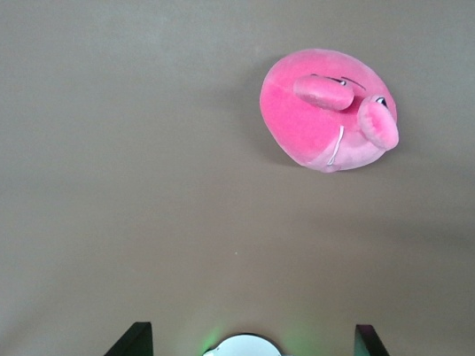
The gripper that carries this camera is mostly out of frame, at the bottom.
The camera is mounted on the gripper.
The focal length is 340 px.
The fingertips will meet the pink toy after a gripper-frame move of 70 millimeters right, 160 millimeters up and 235 millimeters forward.
